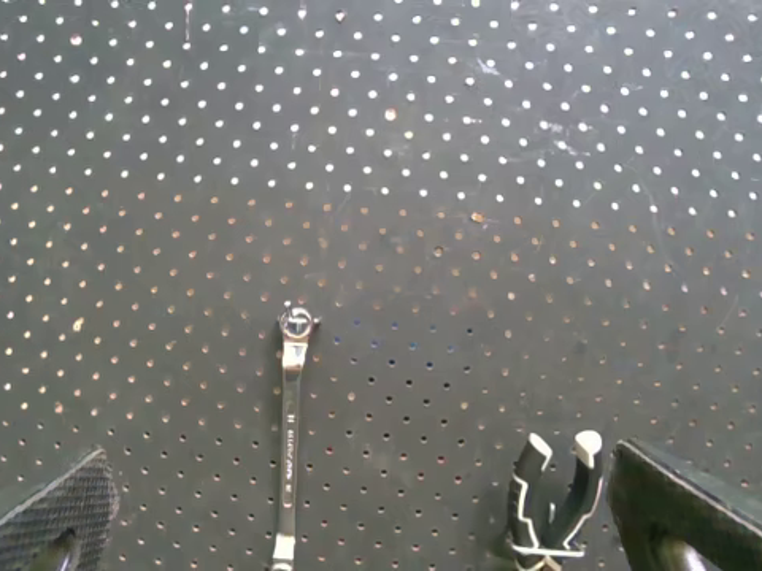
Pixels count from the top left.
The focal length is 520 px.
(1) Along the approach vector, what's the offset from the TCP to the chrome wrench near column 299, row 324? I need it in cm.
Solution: 22.8cm
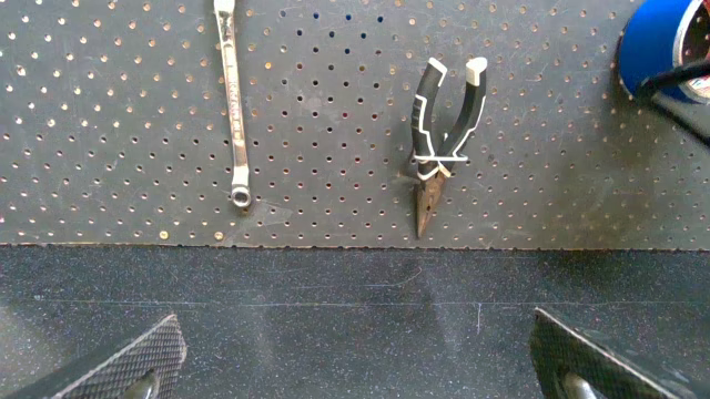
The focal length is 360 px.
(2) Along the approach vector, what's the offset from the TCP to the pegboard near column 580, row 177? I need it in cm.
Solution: 26.4cm
